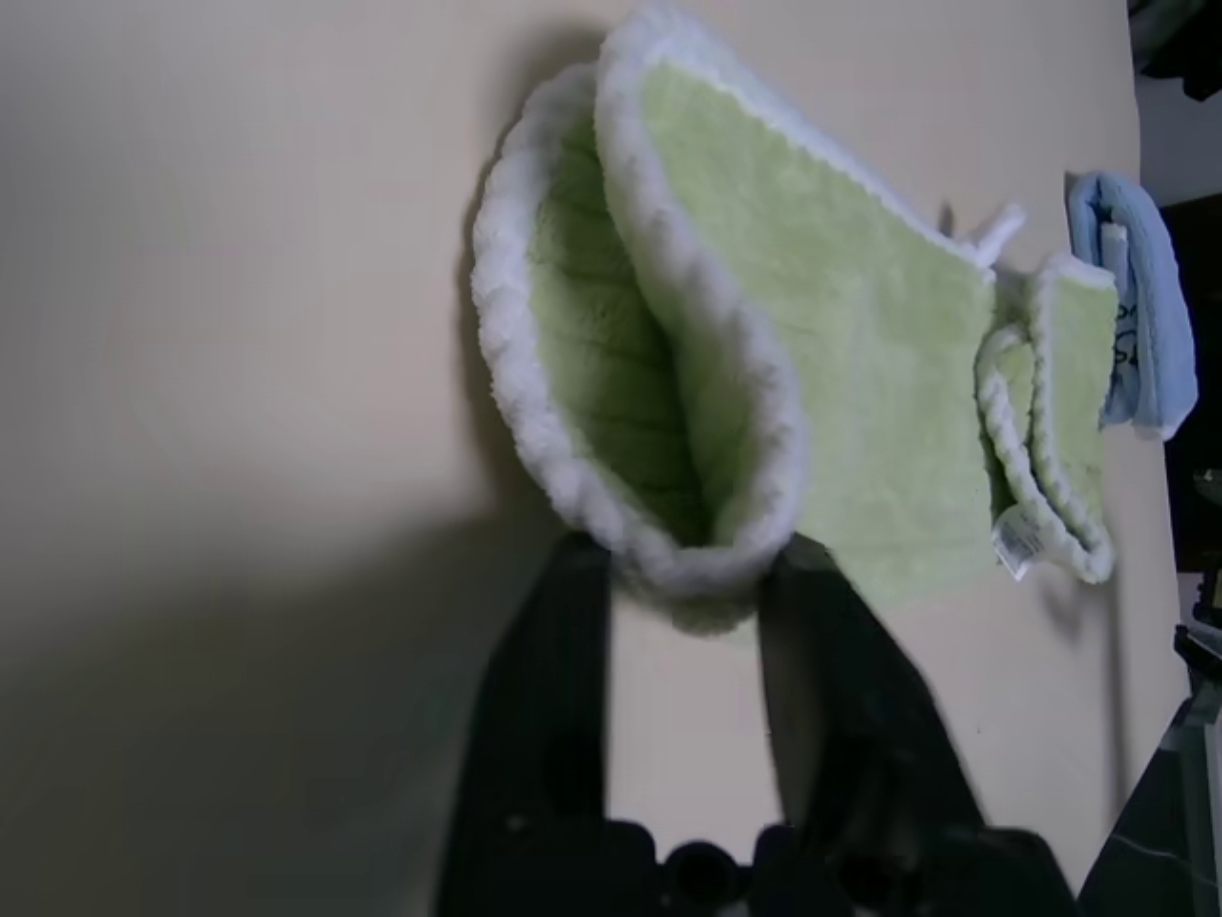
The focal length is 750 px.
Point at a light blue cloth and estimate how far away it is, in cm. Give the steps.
Pixel: (1117, 230)
Endpoints: (1112, 173), (1155, 428)
Size in pixels = sqrt((1155 - 1112)^2 + (428 - 173)^2) = 259 px
Actual size: about 16.5 cm
Depth = focal length * actual size / size in pixels = 750 * 16.5 / 259 = 47.8 cm
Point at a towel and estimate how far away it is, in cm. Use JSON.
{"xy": [732, 339], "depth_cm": 11.5}
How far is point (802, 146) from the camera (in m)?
0.159
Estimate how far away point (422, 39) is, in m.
0.139
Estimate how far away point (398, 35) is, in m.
0.135
